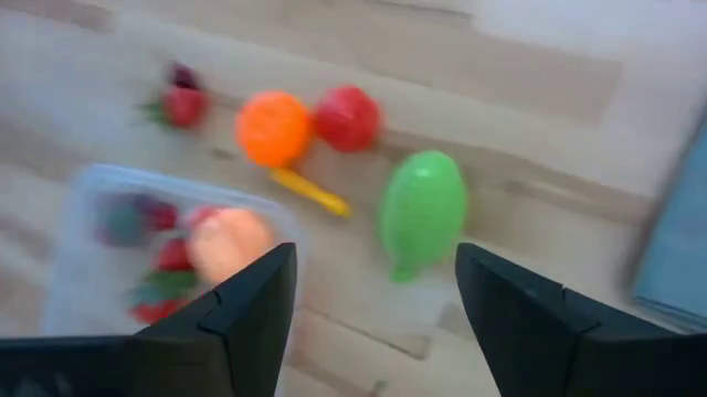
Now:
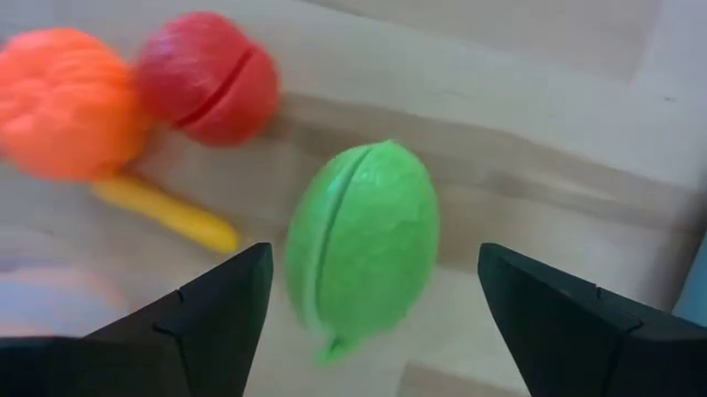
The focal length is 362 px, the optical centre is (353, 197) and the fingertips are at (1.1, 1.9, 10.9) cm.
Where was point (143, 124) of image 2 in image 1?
[306, 141]
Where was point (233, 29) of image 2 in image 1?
[362, 93]
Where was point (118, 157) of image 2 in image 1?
[293, 155]
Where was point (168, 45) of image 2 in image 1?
[329, 101]
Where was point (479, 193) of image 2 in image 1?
[501, 192]
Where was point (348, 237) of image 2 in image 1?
[409, 207]
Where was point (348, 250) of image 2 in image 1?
[409, 215]
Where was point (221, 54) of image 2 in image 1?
[355, 106]
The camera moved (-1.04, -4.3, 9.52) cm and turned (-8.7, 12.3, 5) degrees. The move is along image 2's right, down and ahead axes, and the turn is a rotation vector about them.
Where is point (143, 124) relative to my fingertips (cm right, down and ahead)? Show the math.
In image 1: (306, 141)
Lens distortion: small
With the camera's turn undone = (306, 141) rotated by (8.7, -12.3, -5) degrees = (212, 86)
Shift in x = 212 - 143 = 69 px
Pixels from centre = 212 - 353 = -141 px
Depth = (focal length * move right - pixels from centre * move ahead) / shift = (362 * (-1.04) - (-141) * 9.52) / 69 = (-376.48 - (-1342.32)) / 69 = 965.84 / 69 = 14.0 cm
Right of the camera = (x - centre x) * depth / focal length = (143 - 353) * 14.0 / 362 = -8.1 cm
Down from the camera = (y - centre y) * depth / focal length = (124 - 197) * 14.0 / 362 = -2.8 cm
Offset = (right, down, depth) - fingertips = (-8.1, -2.8, 14.0) - (1.1, 1.9, 10.9) = (-9.2, -4.7, 3.1) cm
Would the fingertips close on that exact spot? no
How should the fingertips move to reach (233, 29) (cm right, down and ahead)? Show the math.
In image 1: (362, 93)
Lens distortion: small
With the camera's turn undone = (362, 93) rotated by (8.7, -12.3, -5) degrees = (269, 30)
Shift in x = 269 - 233 = 36 px
Pixels from centre = 269 - 353 = -84 px
Depth = (focal length * move right - pixels from centre * move ahead) / shift = (362 * (-1.04) - (-84) * 9.52) / 36 = (-376.48 - (-799.68)) / 36 = 423.2 / 36 = 11.8 cm
Right of the camera = (x - centre x) * depth / focal length = (233 - 353) * 11.8 / 362 = -3.9 cm
Down from the camera = (y - centre y) * depth / focal length = (29 - 197) * 11.8 / 362 = -5.5 cm
Offset = (right, down, depth) - fingertips = (-3.9, -5.5, 11.8) - (1.1, 1.9, 10.9) = (-5.0, -7.4, 0.9) cm
Would the fingertips close on that exact spot? no
